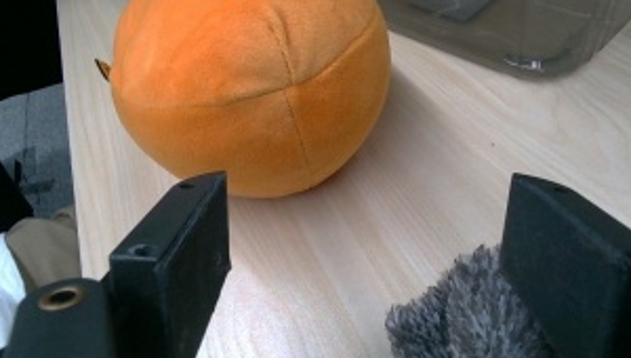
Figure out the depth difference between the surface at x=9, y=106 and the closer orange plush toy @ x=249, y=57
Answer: about 154.2 cm
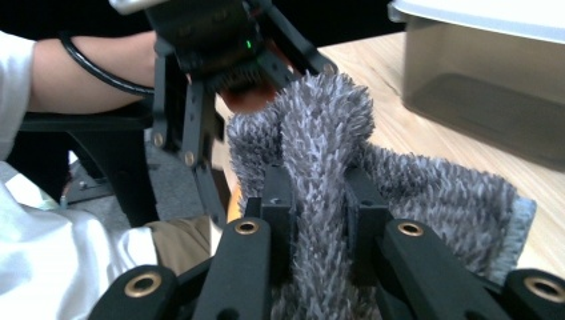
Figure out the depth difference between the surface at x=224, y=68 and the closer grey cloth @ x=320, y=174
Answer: about 9.0 cm
